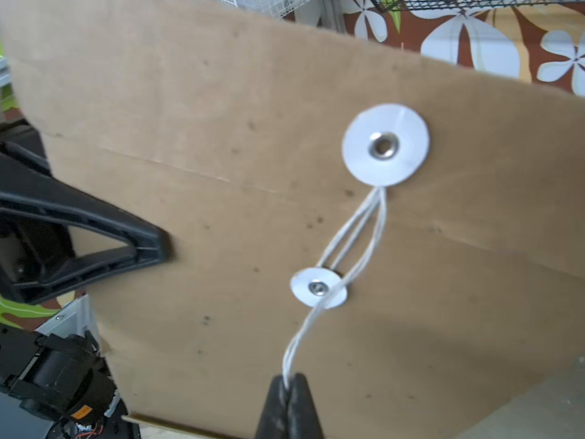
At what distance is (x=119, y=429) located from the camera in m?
0.44

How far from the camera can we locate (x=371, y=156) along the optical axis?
0.09 meters

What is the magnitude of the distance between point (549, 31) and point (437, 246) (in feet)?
1.72

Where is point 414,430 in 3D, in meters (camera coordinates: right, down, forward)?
(0.077, 0.124, 0.200)

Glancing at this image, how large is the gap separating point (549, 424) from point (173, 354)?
0.36 m

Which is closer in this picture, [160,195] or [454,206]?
[454,206]

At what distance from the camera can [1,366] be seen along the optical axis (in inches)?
14.23

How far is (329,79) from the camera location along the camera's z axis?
0.08 meters

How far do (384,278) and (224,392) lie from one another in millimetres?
144

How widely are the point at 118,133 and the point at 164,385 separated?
0.18 meters

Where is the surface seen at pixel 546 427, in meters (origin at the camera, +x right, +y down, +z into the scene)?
(0.247, 0.189, 0.313)

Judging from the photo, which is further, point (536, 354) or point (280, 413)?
point (536, 354)

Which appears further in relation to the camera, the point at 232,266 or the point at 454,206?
the point at 232,266

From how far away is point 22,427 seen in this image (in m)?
0.51

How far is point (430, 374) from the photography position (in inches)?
5.96

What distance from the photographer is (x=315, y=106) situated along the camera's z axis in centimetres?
8.4

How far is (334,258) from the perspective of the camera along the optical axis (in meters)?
0.11
